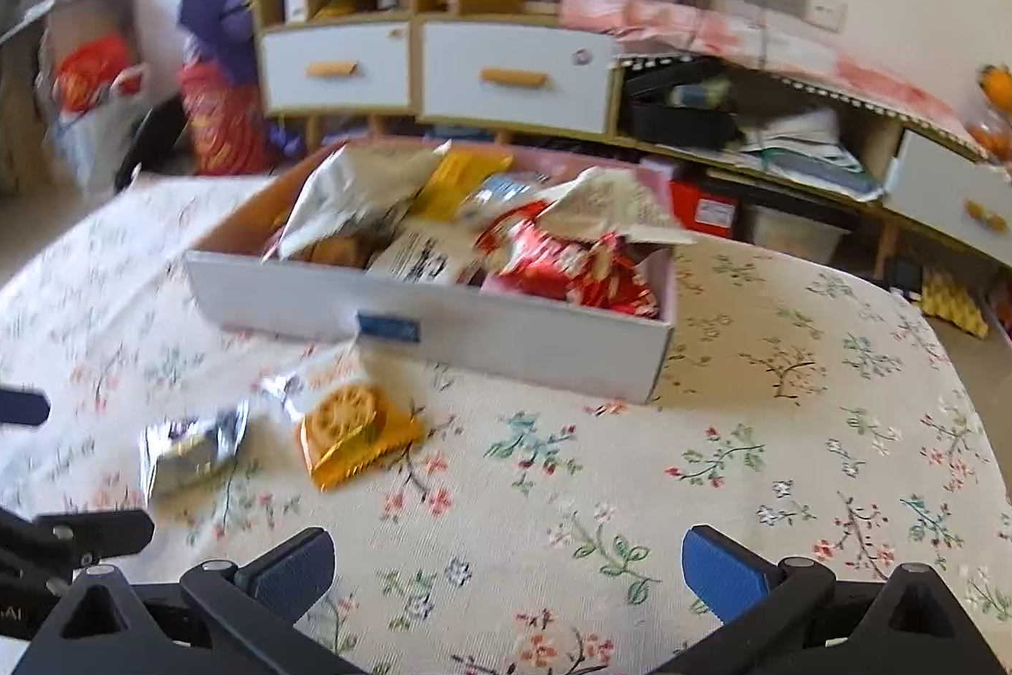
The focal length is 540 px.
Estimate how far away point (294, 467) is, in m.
0.209
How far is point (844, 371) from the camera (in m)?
0.272
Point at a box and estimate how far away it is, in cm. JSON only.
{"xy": [546, 343], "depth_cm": 23.2}
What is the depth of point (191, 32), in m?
0.861
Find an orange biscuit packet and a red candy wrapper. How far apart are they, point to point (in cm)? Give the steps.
Orange biscuit packet: pixel (345, 421), depth ≈ 21.2 cm
Red candy wrapper: pixel (530, 261), depth ≈ 23.9 cm
Difference in the image plane ≈ 10.5 cm
Depth difference = 23.9 − 21.2 = 2.7 cm
Distance = √(difference in the image plane² + depth difference²) = √(10.5² + 2.7²) = 10.8 cm
